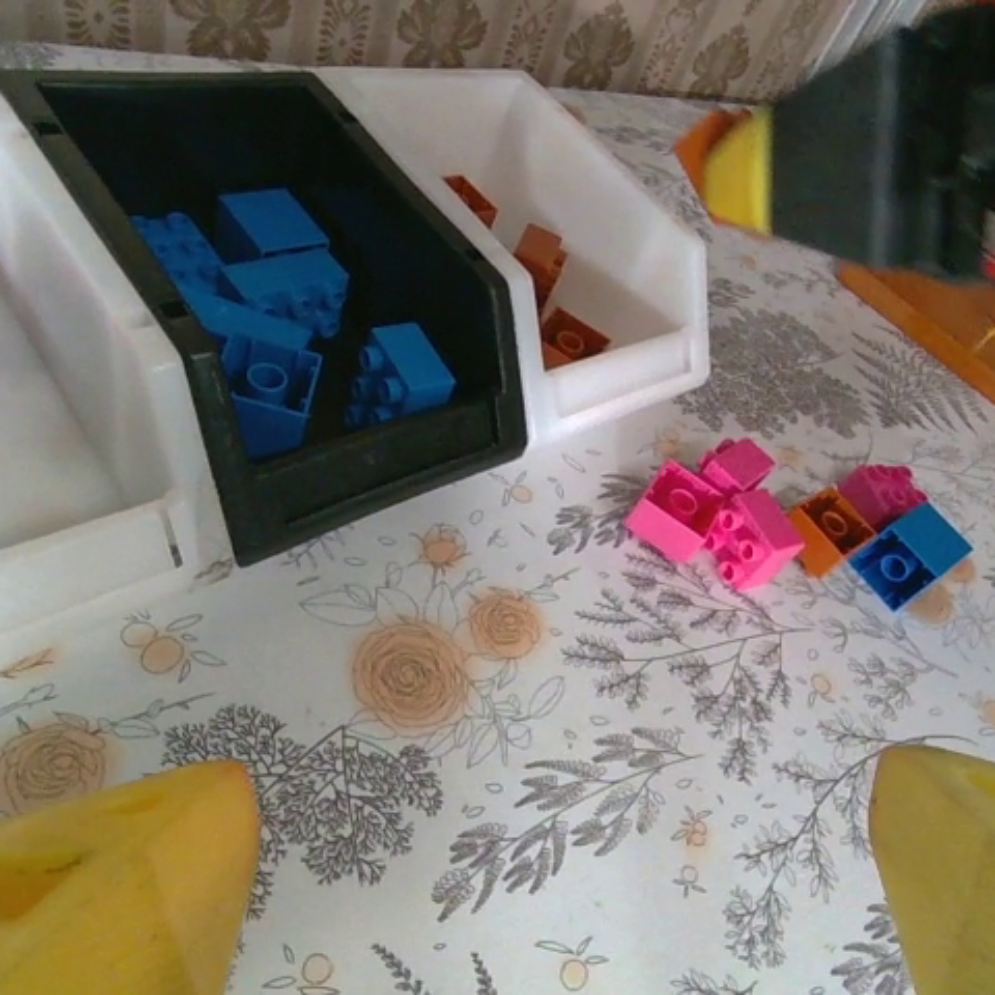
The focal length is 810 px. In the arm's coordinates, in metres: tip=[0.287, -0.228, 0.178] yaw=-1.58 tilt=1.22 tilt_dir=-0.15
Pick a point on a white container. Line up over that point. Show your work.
White container: at (488, 125)
Where the gripper would land: below the image
Error right in the image: about 0.000 m
Error up in the image: about 0.387 m
Image right, in the arm's axes = (cos(yaw), sin(yaw)) = (cos(-1.58), sin(-1.58)) = (-0.009, -1.000)
Image up, in the arm's axes = (-sin(yaw), cos(yaw)) = (1.000, -0.009)
Move = error right * image right + error up * image up = 0.000 * (-0.009, -1.000) + 0.387 * (1.000, -0.009) = (0.387, -0.003) m
Goal = tip + move = (0.287, -0.228) + (0.387, -0.003) = (0.674, -0.231) m
Length of the move = sqrt(0.387^2 + (-0.003)^2) = 0.387 m
Lined up before the move (within 0.02 m)? 0.387 >= 0.02, so no
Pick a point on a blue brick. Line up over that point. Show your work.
Blue brick: at (262, 222)
Where the gripper would land: below the image
Error right in the image: about -0.087 m
Error up in the image: about 0.275 m
Image right, in the arm's axes = (cos(yaw), sin(yaw)) = (cos(-1.58), sin(-1.58)) = (-0.009, -1.000)
Image up, in the arm's axes = (-sin(yaw), cos(yaw)) = (1.000, -0.009)
Move = error right * image right + error up * image up = -0.087 * (-0.009, -1.000) + 0.275 * (1.000, -0.009) = (0.276, 0.085) m
Goal = tip + move = (0.287, -0.228) + (0.276, 0.085) = (0.563, -0.143) m
Length of the move = sqrt(0.276^2 + 0.085^2) = 0.289 m
Lined up before the move (within 0.02 m)? 0.289 >= 0.02, so no
